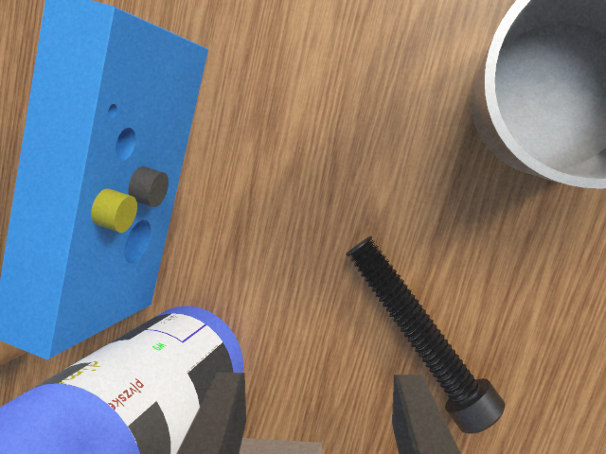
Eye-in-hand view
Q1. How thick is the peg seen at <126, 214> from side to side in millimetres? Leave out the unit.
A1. 16

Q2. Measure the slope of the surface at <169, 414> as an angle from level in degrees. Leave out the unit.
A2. 90

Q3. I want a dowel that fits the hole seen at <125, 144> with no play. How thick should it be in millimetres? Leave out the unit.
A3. 15

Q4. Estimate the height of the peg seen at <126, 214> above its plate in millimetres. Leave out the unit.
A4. 11

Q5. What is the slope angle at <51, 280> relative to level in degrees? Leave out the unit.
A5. 0

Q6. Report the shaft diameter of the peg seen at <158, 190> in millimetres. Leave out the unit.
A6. 17

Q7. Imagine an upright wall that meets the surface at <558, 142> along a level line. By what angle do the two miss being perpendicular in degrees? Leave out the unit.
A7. 0

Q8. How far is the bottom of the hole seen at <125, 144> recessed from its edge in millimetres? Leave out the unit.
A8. 8

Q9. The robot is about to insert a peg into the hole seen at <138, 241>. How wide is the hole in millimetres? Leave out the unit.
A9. 23

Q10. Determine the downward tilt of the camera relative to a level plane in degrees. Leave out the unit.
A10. 74

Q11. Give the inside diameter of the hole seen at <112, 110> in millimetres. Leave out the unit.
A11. 6

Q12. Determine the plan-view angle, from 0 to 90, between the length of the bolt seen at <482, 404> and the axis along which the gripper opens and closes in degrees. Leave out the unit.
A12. 53

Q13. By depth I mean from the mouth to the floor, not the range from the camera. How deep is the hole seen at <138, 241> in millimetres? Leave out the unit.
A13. 11

